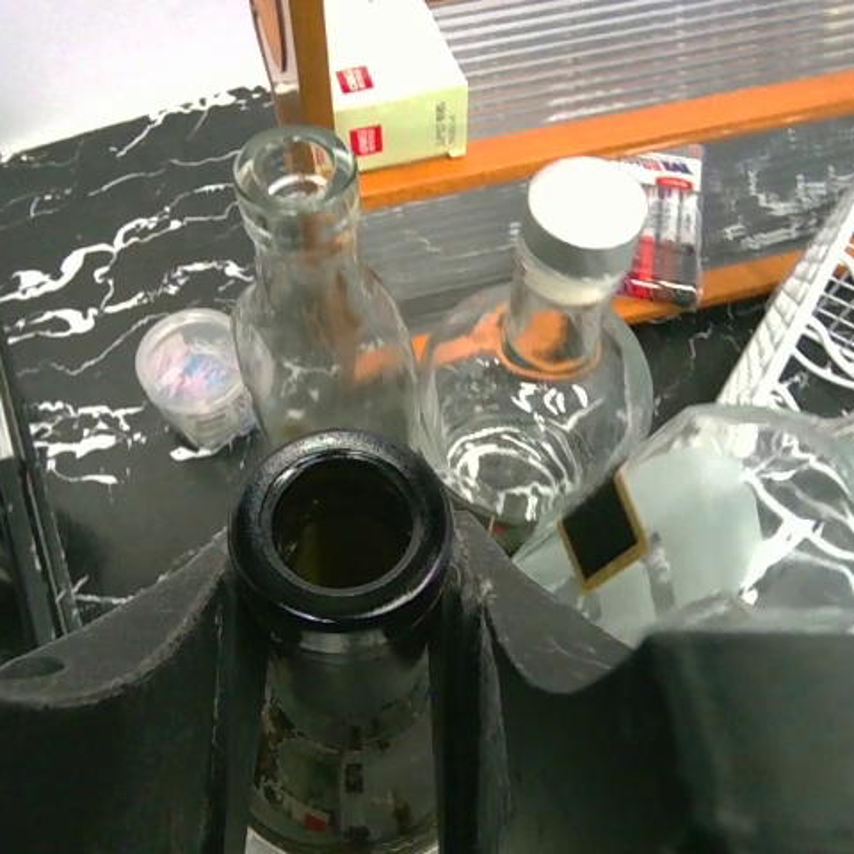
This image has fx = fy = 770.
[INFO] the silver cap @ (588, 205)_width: 0.031 metres
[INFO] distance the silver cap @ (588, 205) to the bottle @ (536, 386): 0.069 metres
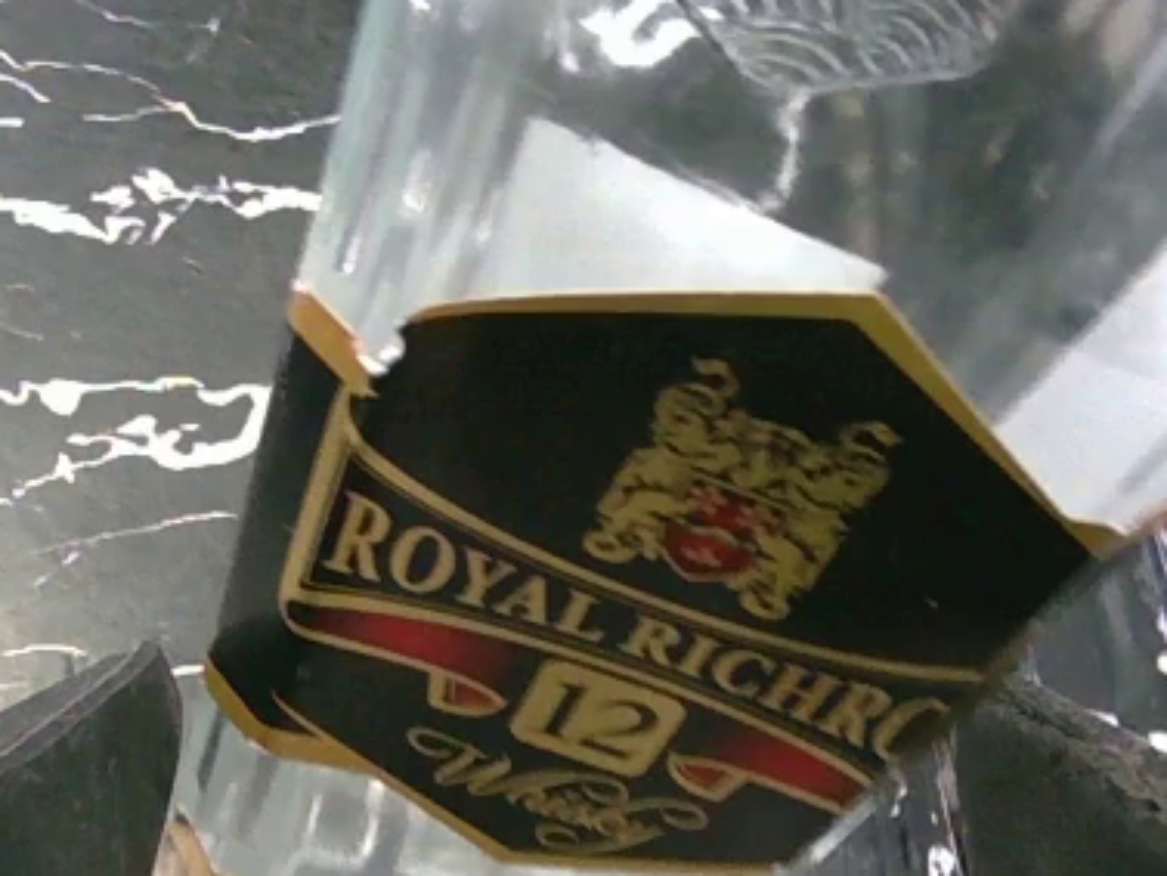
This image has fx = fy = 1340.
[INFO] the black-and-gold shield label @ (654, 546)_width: 0.067 metres
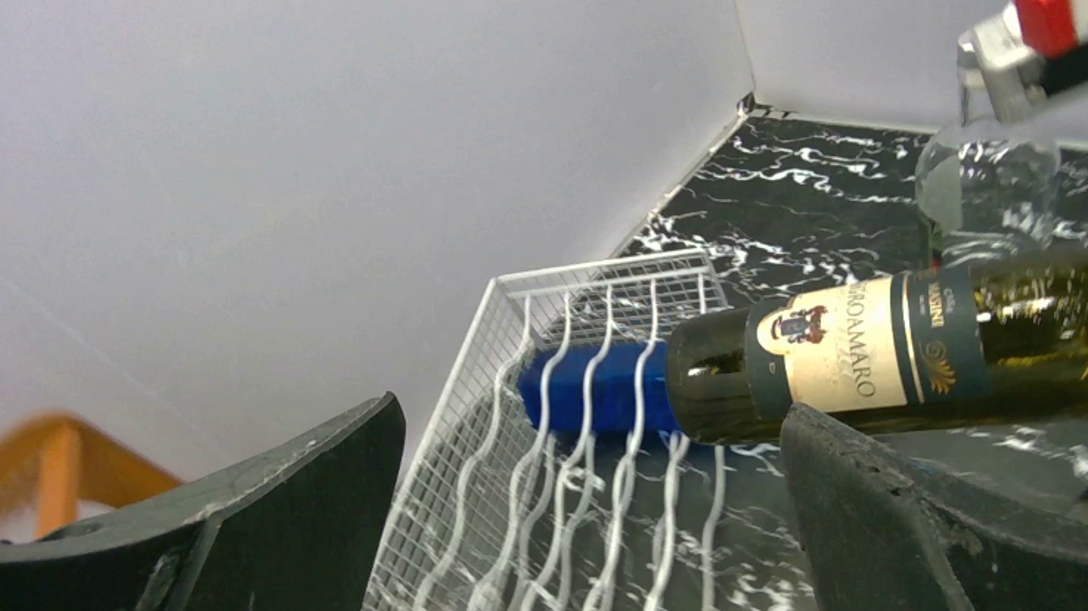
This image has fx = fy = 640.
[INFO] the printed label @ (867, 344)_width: 0.058 metres
